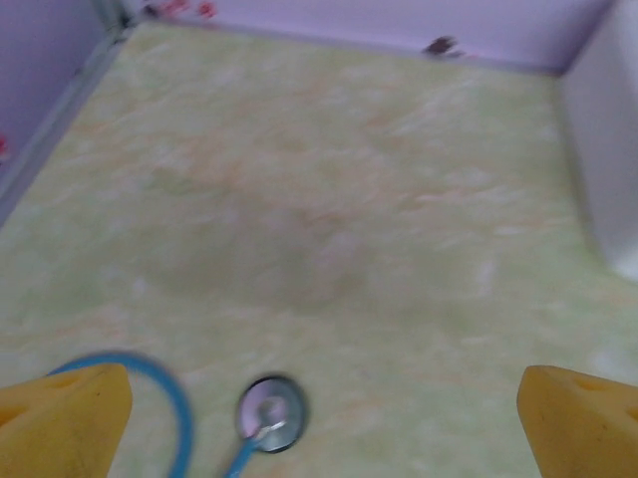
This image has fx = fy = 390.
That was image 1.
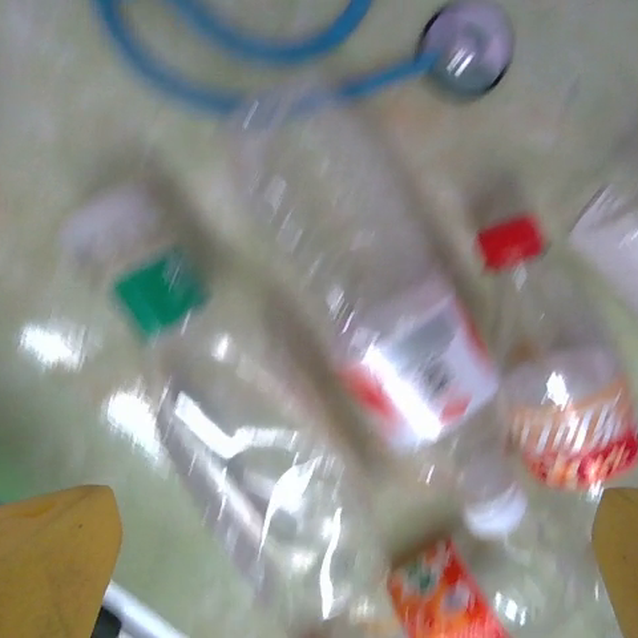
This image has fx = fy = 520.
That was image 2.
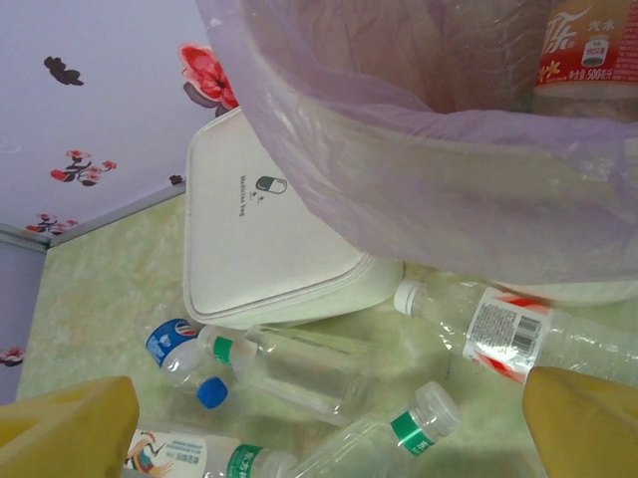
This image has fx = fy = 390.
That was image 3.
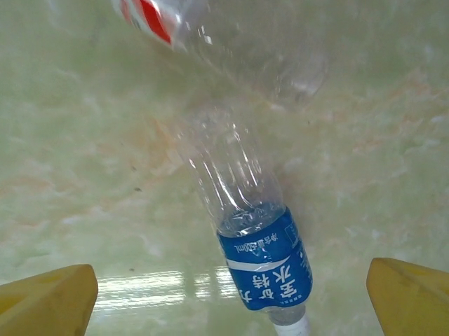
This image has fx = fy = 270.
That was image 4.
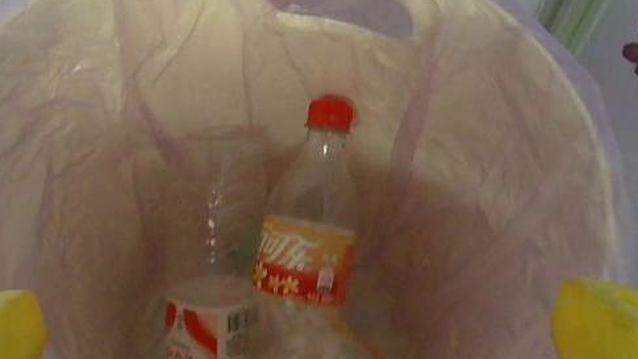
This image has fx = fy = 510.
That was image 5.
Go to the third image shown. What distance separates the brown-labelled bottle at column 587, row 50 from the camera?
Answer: 210 mm
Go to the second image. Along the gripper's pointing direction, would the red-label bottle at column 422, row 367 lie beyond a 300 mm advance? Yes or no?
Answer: no
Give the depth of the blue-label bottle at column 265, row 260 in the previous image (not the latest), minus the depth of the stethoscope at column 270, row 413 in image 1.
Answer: -56 mm
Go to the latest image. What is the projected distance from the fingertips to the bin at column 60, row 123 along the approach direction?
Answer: 181 mm
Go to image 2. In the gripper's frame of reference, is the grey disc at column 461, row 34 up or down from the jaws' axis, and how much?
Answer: 70 mm up
